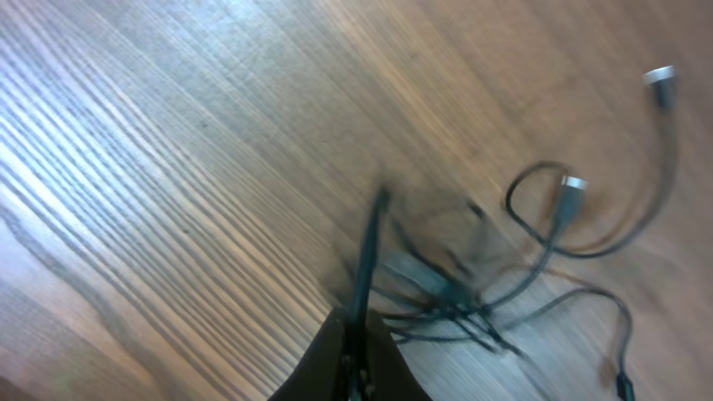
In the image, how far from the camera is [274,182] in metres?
0.237

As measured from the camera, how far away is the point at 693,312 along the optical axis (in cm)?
28.5

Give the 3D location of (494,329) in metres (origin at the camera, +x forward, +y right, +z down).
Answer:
(0.275, 0.105, 0.098)

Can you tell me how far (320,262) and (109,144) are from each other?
154 millimetres

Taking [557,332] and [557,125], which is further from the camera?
[557,332]

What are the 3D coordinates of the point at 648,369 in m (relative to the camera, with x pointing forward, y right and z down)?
(0.295, 0.240, 0.138)

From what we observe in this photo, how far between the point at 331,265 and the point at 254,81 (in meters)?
0.131

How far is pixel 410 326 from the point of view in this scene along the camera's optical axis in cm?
26.9

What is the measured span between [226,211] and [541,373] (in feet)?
0.898

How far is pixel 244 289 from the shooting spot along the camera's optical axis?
252mm

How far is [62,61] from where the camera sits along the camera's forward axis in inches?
8.36

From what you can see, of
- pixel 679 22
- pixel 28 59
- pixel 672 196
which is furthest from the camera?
pixel 672 196

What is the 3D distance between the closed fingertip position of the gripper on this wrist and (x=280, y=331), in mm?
186

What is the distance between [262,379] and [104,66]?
0.773 ft

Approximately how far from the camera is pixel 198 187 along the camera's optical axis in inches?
9.24

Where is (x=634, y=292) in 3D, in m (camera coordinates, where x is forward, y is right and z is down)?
(0.277, 0.215, 0.071)

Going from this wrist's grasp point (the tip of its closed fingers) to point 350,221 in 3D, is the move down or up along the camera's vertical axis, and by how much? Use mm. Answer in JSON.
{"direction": "up", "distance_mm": 20}

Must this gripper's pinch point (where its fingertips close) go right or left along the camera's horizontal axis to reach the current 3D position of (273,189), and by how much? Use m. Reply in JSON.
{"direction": "left", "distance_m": 0.054}

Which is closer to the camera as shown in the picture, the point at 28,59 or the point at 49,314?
the point at 28,59

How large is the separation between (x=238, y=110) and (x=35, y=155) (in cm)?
13.0

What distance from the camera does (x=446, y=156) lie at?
24.2 cm

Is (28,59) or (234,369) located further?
(234,369)

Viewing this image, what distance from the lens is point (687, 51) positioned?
0.785ft

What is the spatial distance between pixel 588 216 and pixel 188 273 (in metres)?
0.287

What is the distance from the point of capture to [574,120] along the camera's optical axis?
9.59 inches

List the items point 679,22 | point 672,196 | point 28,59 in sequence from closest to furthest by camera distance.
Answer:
point 28,59, point 679,22, point 672,196

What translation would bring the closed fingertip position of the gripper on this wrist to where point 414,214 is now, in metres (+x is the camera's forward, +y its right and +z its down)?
(0.154, 0.041, -0.025)
